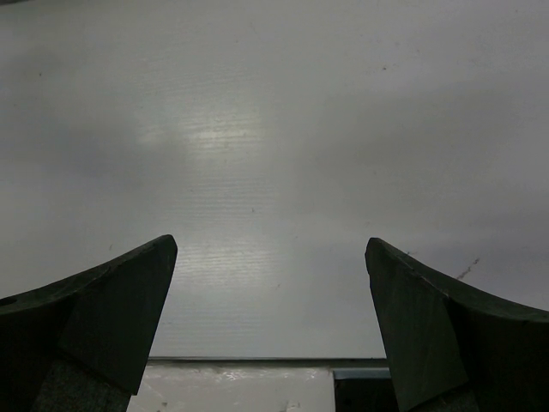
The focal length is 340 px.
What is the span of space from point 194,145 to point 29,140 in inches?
6.73

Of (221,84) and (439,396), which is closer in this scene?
(439,396)

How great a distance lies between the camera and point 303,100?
0.949 ft

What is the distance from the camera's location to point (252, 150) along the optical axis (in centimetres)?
29.9

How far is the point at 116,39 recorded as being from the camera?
309 millimetres

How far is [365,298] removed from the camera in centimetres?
29.4

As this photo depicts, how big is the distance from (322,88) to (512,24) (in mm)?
154

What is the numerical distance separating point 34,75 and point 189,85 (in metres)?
0.16

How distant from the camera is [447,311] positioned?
0.07 meters

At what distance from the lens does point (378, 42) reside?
0.28 metres

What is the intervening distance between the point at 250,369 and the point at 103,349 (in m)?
0.25

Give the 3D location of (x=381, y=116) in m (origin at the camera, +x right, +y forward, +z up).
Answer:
(0.083, 0.281, 0.073)

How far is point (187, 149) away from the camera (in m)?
0.31

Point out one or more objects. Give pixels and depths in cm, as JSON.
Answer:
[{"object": "table", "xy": [274, 129], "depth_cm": 29.5}]

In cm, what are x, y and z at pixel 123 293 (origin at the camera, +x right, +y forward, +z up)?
(-4.8, 10.2, -2.7)

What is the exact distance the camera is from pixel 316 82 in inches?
11.29

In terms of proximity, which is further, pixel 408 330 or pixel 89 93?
pixel 89 93

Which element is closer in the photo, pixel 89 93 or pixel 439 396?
pixel 439 396
